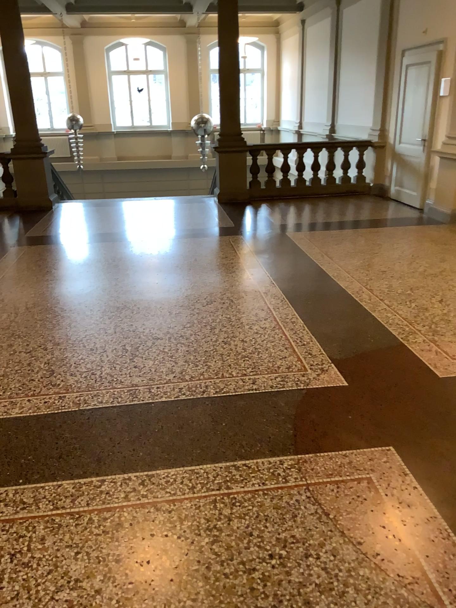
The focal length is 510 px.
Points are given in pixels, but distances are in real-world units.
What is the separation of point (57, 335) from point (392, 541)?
102 inches

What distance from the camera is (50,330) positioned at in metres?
3.66

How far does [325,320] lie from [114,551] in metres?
2.35

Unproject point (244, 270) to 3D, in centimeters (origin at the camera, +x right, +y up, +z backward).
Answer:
(17, 26, -488)

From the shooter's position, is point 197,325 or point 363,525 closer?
point 363,525

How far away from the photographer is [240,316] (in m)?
3.84

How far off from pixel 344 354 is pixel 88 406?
1.60 metres

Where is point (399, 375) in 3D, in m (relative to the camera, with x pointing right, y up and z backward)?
(1.00, -0.45, -2.95)

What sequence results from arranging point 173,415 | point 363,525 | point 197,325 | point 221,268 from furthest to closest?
point 221,268
point 197,325
point 173,415
point 363,525

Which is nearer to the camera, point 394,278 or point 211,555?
point 211,555

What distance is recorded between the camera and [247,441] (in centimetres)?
239

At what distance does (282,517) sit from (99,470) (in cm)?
82

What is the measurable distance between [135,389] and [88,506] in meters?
0.90

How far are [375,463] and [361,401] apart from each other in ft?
1.66

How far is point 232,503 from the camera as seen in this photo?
79.4 inches

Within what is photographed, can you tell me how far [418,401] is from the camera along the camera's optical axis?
2.67 metres

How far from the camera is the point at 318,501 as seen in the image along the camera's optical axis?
2.02 metres

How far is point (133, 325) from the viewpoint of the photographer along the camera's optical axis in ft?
12.1

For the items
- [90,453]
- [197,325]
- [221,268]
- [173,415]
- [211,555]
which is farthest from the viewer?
[221,268]

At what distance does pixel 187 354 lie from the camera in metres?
3.26

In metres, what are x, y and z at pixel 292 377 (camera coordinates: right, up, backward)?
(0.38, -0.47, -2.95)

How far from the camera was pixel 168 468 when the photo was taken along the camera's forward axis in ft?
7.31

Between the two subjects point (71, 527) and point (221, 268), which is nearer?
point (71, 527)
